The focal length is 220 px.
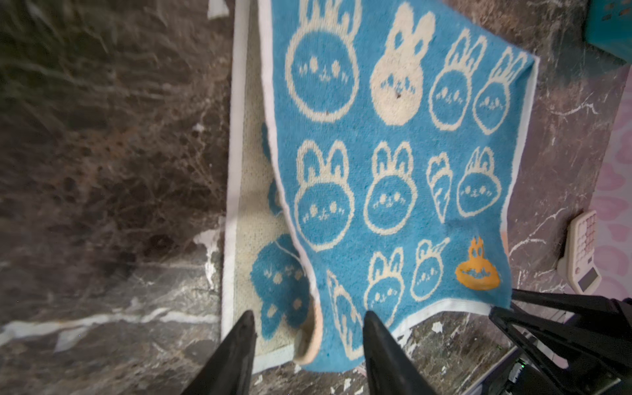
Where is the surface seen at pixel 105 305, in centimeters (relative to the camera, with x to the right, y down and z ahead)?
(-9.6, 4.8, 10.4)

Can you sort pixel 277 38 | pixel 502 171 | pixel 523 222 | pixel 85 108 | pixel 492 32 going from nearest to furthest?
pixel 85 108 → pixel 277 38 → pixel 492 32 → pixel 502 171 → pixel 523 222

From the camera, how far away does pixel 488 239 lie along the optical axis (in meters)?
0.23

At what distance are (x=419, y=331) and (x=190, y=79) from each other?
29.6 centimetres

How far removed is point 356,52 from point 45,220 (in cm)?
16.8

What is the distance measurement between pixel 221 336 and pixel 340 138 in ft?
0.44

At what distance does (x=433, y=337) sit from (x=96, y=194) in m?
0.33

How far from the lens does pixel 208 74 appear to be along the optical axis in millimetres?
105

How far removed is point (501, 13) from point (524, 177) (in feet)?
0.64

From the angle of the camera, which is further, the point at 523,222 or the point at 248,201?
the point at 523,222

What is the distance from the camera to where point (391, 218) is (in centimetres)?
17.2

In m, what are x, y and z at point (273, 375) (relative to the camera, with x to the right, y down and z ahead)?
(-0.025, 0.121, 0.160)

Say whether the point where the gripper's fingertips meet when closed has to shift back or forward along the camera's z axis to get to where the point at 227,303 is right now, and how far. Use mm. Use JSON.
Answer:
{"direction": "forward", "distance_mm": 39}

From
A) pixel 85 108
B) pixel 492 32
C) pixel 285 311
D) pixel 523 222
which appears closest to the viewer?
pixel 85 108

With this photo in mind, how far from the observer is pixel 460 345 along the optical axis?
0.30 metres

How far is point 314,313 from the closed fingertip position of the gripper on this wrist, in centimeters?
4.8

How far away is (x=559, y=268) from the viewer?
0.44 meters

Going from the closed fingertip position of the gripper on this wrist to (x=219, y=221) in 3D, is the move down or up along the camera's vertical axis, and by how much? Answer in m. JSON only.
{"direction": "up", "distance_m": 0.039}

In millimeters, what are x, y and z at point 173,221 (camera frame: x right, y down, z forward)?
(-67, 12, 111)

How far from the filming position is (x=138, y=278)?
109mm

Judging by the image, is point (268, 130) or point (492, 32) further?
point (492, 32)

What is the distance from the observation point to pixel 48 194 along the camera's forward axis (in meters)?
0.09

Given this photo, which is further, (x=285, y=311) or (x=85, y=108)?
(x=285, y=311)

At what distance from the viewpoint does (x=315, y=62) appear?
0.401ft

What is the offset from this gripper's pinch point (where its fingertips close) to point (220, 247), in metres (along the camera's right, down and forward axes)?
(-0.048, -0.024, 0.030)

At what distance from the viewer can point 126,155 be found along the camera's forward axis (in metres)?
0.10

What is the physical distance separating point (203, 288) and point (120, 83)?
9.9 centimetres
